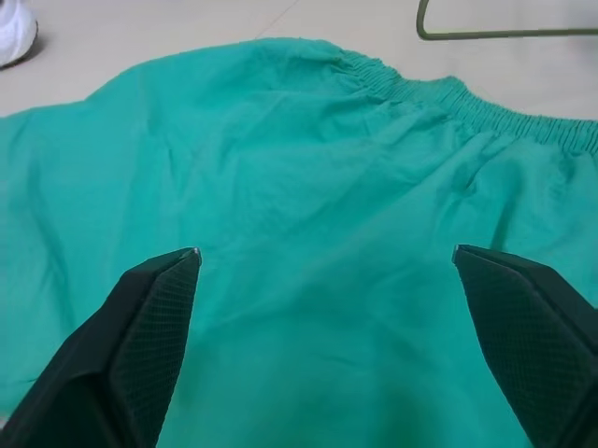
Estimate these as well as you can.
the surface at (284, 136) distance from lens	233 millimetres
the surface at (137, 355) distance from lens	65 millimetres
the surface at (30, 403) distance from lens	53 millimetres
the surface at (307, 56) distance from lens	267 millimetres
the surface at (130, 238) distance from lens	199 millimetres
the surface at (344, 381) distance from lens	139 millimetres
